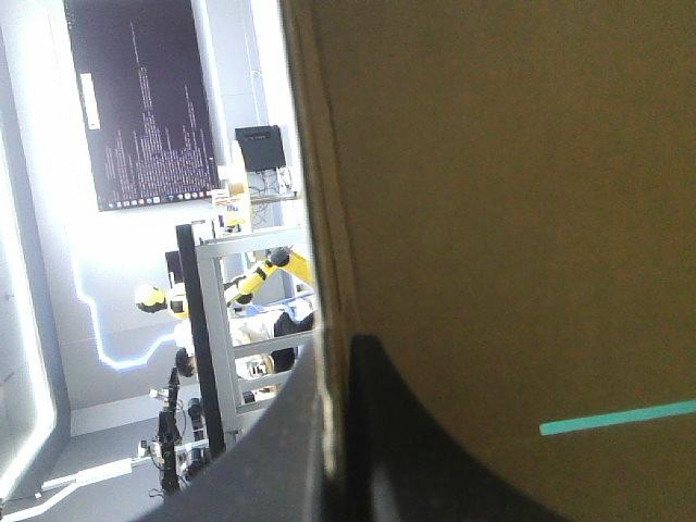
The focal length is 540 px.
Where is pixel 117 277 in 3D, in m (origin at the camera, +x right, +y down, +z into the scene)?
(-1.941, 0.378, 4.656)

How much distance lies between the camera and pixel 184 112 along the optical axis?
461.0cm

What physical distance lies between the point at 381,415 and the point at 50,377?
515.4cm

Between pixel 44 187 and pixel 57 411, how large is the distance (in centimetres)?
186.3

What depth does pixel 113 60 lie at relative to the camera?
14.661 ft

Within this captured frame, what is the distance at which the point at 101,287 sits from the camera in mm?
4640

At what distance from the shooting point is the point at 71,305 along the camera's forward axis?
4611mm

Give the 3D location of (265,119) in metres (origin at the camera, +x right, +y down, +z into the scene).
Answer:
(-0.684, -1.013, 4.735)

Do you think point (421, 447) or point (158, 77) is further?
point (158, 77)

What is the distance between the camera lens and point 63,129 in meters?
4.47

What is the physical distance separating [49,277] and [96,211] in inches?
26.65

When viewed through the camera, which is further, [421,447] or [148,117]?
[148,117]

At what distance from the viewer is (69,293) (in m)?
4.60

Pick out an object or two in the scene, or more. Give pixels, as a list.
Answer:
- board (489,216)

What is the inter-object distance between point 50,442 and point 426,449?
17.084 ft

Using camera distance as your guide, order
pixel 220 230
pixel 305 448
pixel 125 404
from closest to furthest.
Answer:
1. pixel 305 448
2. pixel 220 230
3. pixel 125 404

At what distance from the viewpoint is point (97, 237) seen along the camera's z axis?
4593 millimetres

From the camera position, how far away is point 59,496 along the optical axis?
227.2cm
